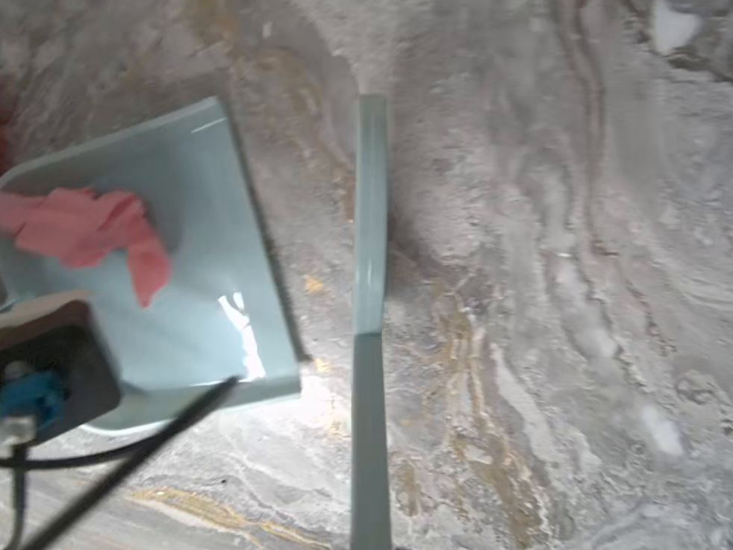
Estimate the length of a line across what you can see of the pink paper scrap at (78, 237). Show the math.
Real span ≈ 3.6 cm
Endpoints: (65, 266), (100, 193)
Span in the image = sqrt((100 - 65)^2 + (266 - 193)^2) = 81 px
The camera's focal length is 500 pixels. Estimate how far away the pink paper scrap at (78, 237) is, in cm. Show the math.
Distance from the camera = focal length * real span / span in the image = 500 * 3.6 / 81 = 22.2 cm
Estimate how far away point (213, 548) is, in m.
0.284
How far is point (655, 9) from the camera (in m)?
0.211
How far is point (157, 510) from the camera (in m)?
0.279
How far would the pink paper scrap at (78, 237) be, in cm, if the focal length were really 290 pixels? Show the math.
Distance from the camera = focal length * real span / span in the image = 290 * 3.6 / 81 = 12.9 cm
